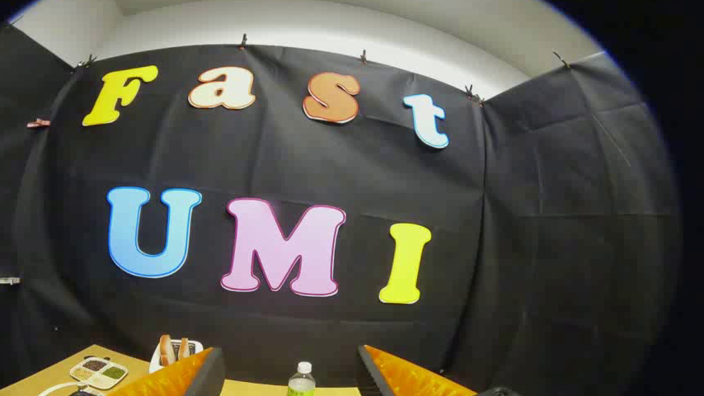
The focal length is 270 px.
estimated 3D distance, the bottle at (299, 392) to the surface at (323, 252)	44.8 centimetres
nearer item, the surface at (376, 176) vs the bottle at (299, 392)	The bottle at (299, 392)
the surface at (279, 201) depth	74.6 centimetres
point-to-point distance the surface at (185, 138)–the surface at (376, 176)	60.3 centimetres
the surface at (323, 252) camera depth	76.3 centimetres
depth to the surface at (185, 138)	68.6 centimetres
